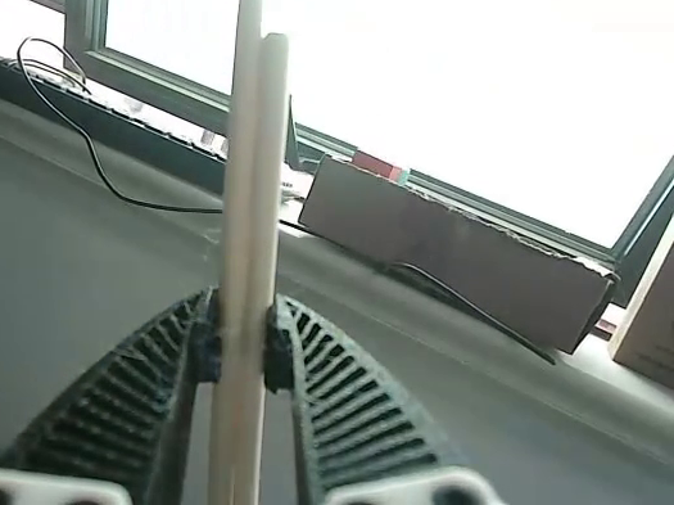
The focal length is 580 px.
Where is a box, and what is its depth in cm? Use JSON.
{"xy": [543, 293], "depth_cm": 33.2}
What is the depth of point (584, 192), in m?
0.687
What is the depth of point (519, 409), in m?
0.364
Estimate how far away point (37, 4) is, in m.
1.145
